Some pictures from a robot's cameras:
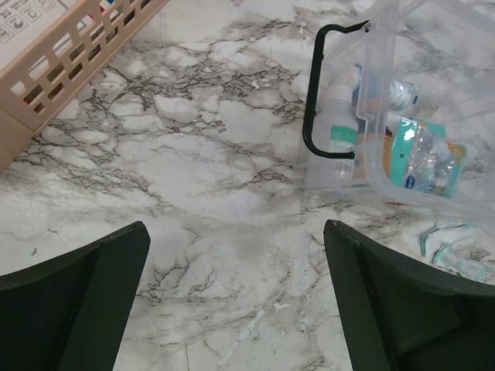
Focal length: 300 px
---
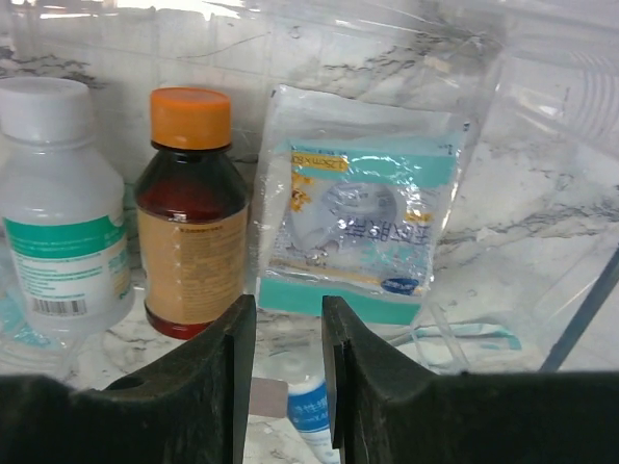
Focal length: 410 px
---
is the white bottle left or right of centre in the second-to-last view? right
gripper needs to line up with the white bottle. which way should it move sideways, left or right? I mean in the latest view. left
